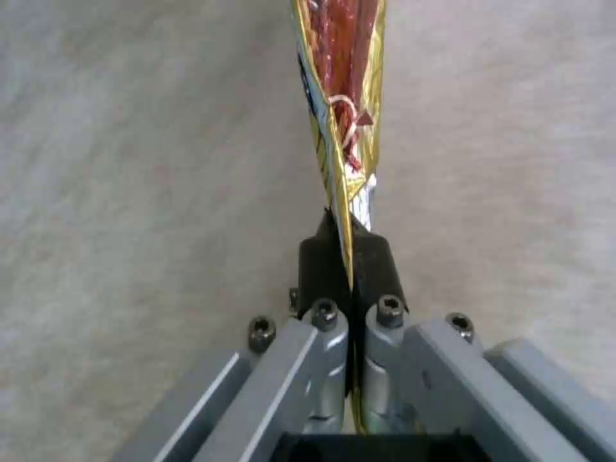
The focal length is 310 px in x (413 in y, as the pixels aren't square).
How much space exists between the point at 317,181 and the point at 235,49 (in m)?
0.078

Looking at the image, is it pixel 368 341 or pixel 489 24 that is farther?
pixel 489 24

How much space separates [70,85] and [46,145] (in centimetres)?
2.8

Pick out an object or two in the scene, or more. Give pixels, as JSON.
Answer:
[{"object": "wrapper", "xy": [344, 115]}]

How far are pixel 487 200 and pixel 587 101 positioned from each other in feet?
0.371

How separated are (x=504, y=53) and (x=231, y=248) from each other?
0.722ft

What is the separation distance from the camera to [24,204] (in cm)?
15.8

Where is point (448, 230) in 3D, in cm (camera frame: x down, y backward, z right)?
(-0.1, -20.0, 8.9)

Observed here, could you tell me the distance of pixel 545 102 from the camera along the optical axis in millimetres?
230

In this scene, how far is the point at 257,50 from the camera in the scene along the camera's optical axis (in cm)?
19.1

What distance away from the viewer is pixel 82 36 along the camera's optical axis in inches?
6.83

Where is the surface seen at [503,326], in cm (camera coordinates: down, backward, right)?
(4.5, -19.8, 12.3)

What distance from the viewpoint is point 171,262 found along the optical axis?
0.166 meters

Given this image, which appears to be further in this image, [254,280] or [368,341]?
[254,280]

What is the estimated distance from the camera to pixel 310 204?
182 millimetres

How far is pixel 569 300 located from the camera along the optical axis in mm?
212

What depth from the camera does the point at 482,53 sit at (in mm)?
225

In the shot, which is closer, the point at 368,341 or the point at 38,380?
the point at 368,341
